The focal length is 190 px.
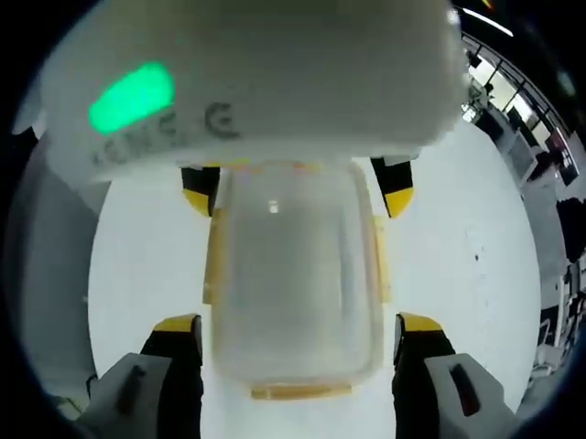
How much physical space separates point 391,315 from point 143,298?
0.271 metres

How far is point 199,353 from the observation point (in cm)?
6.8

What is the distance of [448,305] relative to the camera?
0.600ft

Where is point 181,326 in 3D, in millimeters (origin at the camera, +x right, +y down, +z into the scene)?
(-57, 51, 75)

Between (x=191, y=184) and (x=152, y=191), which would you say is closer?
(x=191, y=184)

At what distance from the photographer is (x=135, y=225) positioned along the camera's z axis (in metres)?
0.180

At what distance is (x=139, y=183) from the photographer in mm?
201

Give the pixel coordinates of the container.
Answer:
(295, 274)

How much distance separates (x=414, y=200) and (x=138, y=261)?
1.189 feet

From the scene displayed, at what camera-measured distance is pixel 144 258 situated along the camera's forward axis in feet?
0.553

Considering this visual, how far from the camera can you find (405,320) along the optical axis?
8.5 centimetres

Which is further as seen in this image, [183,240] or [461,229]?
[461,229]

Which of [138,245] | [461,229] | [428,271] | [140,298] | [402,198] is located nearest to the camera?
[402,198]

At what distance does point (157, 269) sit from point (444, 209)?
39.7cm

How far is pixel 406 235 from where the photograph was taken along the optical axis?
0.702 feet

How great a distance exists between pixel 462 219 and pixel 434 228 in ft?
0.300

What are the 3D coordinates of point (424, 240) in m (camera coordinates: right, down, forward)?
(0.168, 0.020, 0.214)

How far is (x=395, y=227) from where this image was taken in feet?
0.708
